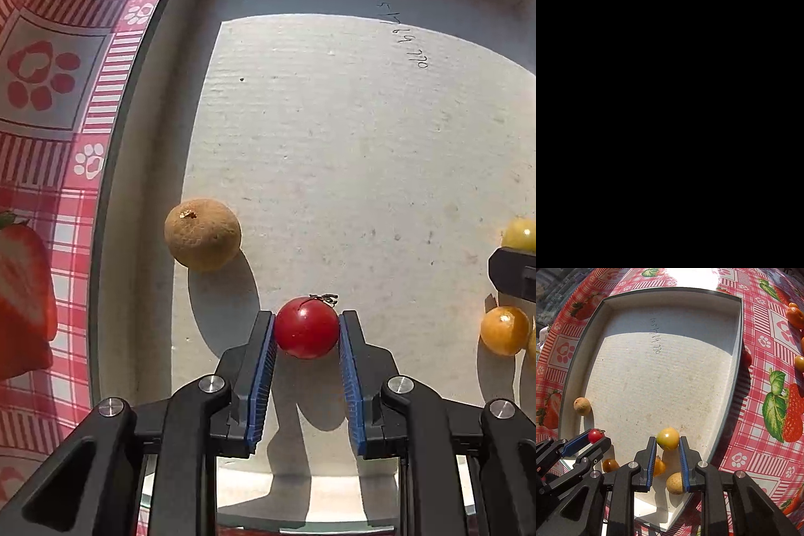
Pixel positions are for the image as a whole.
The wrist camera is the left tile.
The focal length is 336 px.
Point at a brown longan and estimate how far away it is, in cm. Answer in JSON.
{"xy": [202, 234], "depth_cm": 10.5}
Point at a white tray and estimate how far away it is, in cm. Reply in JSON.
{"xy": [359, 125], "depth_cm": 13.5}
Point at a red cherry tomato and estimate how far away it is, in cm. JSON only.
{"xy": [306, 334], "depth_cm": 10.4}
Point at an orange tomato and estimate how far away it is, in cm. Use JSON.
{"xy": [506, 329], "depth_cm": 11.3}
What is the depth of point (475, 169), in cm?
13.6
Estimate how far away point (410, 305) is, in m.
0.128
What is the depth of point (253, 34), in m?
0.139
